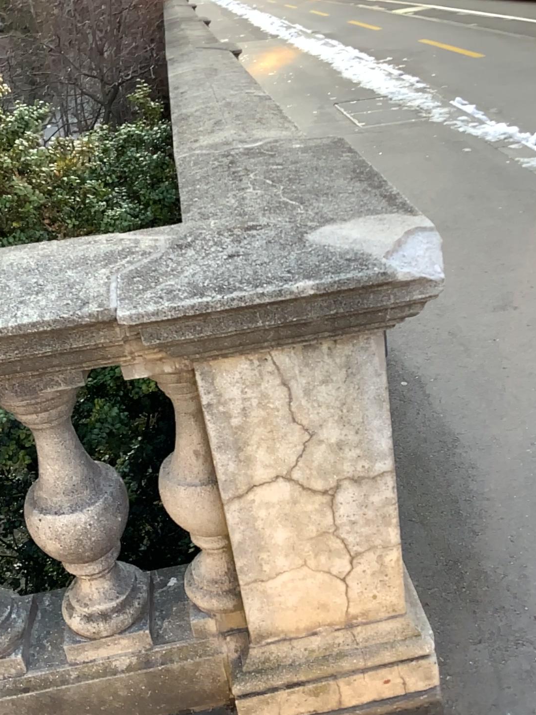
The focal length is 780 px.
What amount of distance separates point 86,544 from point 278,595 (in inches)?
16.0

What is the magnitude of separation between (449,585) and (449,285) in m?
2.00

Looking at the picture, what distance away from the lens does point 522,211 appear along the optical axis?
4548 mm

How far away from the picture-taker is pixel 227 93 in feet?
9.50

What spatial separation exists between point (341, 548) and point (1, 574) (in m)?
1.63

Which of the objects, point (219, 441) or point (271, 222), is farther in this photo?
point (219, 441)

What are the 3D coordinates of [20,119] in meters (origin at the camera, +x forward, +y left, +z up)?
(3.07, 0.96, 0.92)

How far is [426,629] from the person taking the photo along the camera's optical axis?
173 cm

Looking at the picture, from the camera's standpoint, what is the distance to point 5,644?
1.68m

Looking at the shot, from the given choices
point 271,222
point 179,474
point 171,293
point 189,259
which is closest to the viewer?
point 171,293

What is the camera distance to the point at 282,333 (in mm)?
1291

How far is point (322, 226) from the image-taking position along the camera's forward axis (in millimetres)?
1325

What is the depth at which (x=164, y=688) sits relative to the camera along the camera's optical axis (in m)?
1.73

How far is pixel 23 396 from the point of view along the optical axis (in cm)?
139

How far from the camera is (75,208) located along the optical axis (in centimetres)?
299

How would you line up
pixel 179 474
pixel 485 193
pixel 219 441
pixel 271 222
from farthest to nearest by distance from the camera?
pixel 485 193 > pixel 179 474 > pixel 219 441 > pixel 271 222

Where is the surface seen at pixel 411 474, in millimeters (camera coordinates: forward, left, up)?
(2452, -455, -369)

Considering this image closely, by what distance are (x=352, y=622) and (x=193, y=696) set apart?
0.40 m

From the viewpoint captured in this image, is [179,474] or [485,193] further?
[485,193]

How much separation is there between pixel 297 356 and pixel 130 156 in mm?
2006

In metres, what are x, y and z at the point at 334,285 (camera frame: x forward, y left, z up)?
(1.19, -0.10, 0.11)

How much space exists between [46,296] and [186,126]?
1242 millimetres

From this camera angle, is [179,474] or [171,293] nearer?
[171,293]
